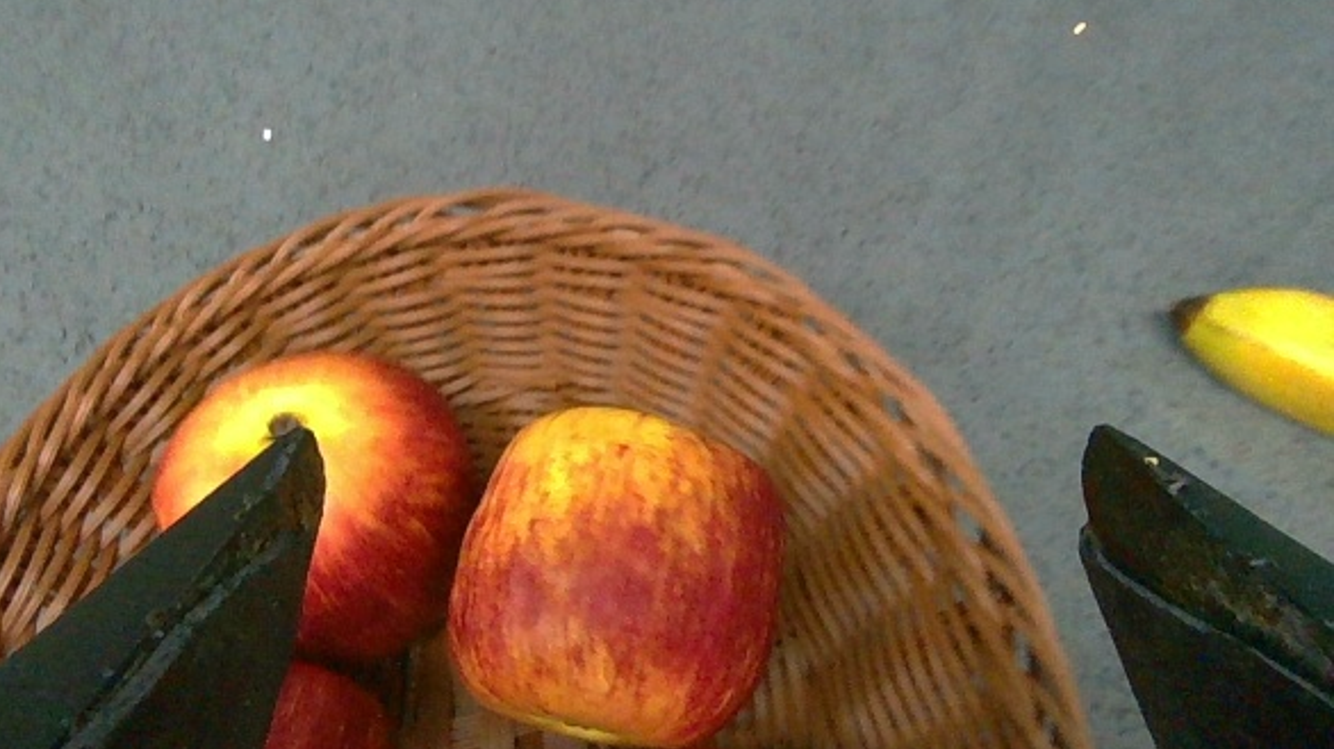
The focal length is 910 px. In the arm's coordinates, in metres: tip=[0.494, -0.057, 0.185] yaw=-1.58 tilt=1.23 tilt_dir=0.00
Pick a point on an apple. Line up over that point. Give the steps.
Apple: at (620, 568)
Where the gripper would land: (642, 672)
Offset right in the image ≈ -0.005 m
Offset up in the image ≈ 0.018 m
Image right, in the arm's axes = (cos(yaw), sin(yaw)) = (cos(-1.58), sin(-1.58)) = (-0.009, -1.000)
Image up, in the arm's axes = (-sin(yaw), cos(yaw)) = (1.000, -0.009)
Move = offset right · image right + offset up · image up = -0.005 · (-0.009, -1.000) + 0.018 · (1.000, -0.009) = (0.018, 0.005) m
Goal = tip + move = (0.494, -0.057) + (0.018, 0.005) = (0.512, -0.052) m
Distance to move = √(0.018² + 0.005²) = 0.019 m
Lined up to begin with (within 0.02 m)? 0.019 < 0.02, so yes
